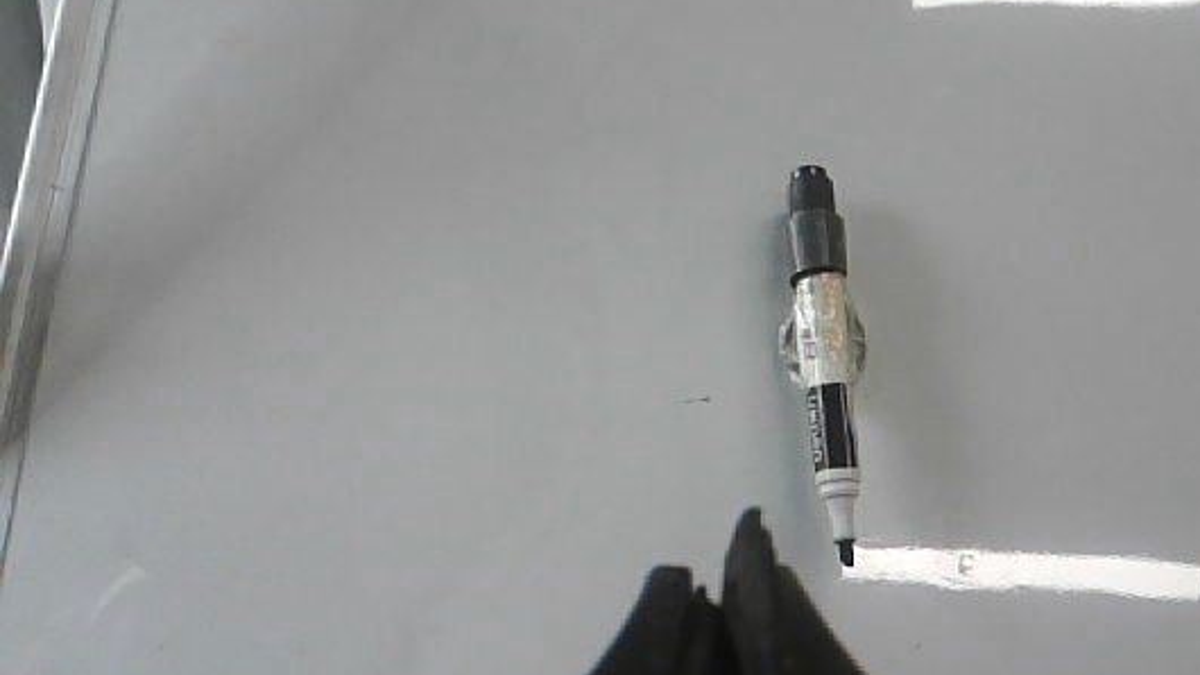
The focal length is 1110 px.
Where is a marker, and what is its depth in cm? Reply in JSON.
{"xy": [823, 334], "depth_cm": 36.5}
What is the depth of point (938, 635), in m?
0.37
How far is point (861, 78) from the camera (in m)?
0.41
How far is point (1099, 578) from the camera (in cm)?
36.7
